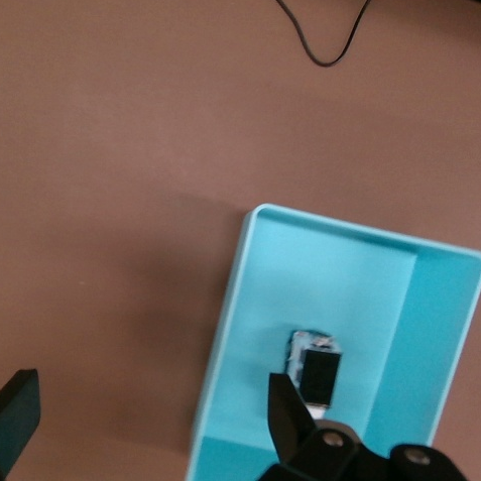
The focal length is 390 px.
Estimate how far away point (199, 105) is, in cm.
46.5
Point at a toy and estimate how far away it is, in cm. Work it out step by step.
Location: (317, 368)
Opposite edges: (286, 368), (335, 378)
Size in pixels = √((335 - 286)² + (378 - 368)²) = 50 px
Real size ≈ 5.6 cm
Depth = focal length · real size / size in pixels = 390 · 5.6 / 50 = 43.7 cm
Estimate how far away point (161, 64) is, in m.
0.460
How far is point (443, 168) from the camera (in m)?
0.473
